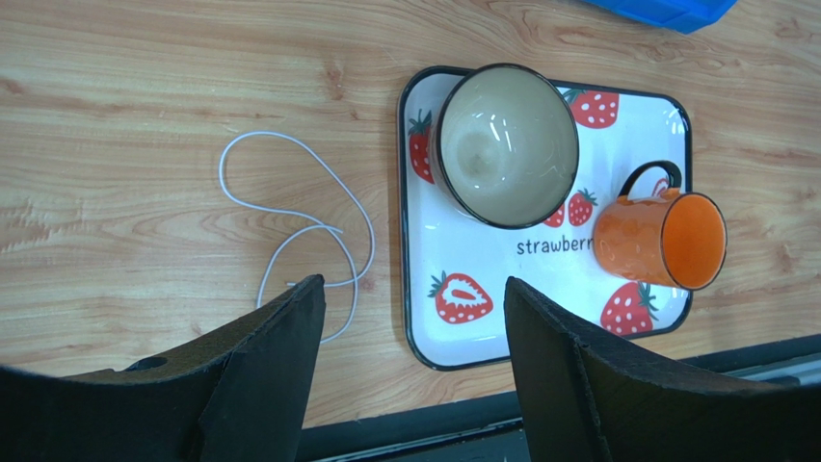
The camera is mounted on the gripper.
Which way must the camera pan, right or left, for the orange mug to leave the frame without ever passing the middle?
left

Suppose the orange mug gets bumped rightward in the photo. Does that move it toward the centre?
no

